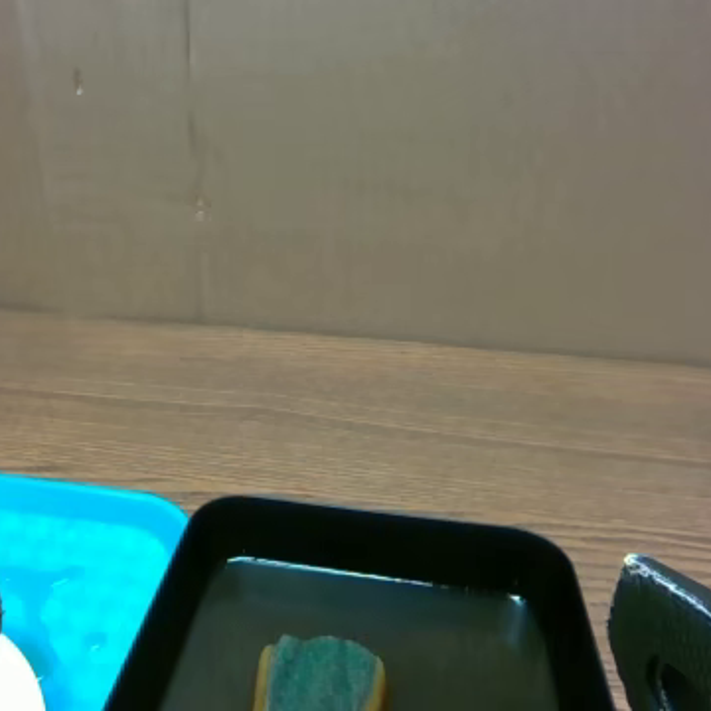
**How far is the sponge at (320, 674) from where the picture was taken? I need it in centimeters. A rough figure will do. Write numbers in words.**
twenty-five centimetres

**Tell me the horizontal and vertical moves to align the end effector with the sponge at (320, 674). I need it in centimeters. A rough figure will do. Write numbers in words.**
right: one centimetre / down: fifteen centimetres

